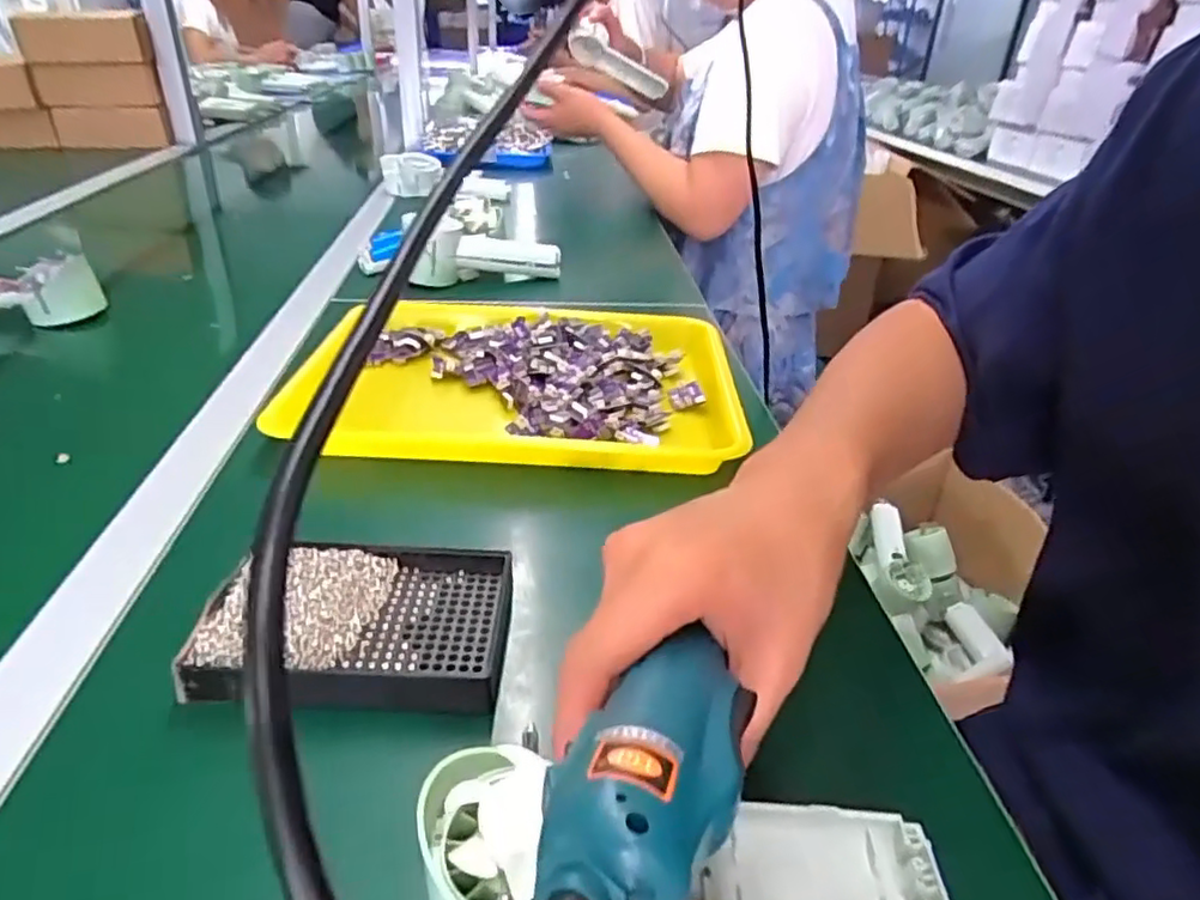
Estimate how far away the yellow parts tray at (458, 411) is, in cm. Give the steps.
Opposite edges: (266, 404), (751, 429)
Real size: about 40.0 cm
Size in pixels = sqrt((751 - 266)^2 + (429 - 404)^2) = 486 px
Focal length: about 740 px
Depth = focal length * real size / size in pixels = 740 * 40.0 / 486 = 60.9 cm
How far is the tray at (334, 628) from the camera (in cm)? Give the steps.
Opposite edges: (193, 626), (507, 641)
Real size: about 15.3 cm
Size in pixels = sqrt((507 - 193)^2 + (641 - 626)^2) = 314 px
Depth = focal length * real size / size in pixels = 740 * 15.3 / 314 = 36.1 cm
